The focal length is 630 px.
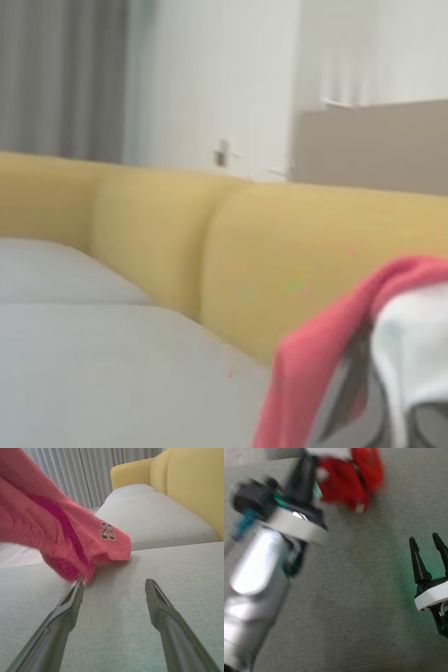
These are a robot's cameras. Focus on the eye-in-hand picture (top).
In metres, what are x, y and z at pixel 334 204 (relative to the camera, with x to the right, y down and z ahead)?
(0.201, -0.037, 1.145)

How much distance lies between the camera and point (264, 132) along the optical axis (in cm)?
202.6

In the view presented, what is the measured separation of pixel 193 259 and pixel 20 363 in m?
0.686

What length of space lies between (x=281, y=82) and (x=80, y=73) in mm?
1910

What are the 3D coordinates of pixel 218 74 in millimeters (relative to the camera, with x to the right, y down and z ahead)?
(-4, -540, 2421)

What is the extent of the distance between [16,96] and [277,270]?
2608mm

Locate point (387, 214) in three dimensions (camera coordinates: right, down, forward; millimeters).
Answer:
(256, -17, 976)

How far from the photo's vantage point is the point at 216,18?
2470mm

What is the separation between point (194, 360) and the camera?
107.1 centimetres

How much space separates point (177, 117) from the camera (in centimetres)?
285.7

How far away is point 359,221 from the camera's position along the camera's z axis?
40.46 inches

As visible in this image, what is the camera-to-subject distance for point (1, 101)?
347.5 cm

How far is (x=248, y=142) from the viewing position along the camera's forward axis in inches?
84.76

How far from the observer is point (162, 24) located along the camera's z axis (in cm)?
312.0

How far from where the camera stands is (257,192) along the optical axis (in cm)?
148.1

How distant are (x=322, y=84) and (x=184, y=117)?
97.0cm

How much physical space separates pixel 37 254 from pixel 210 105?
2.672 ft
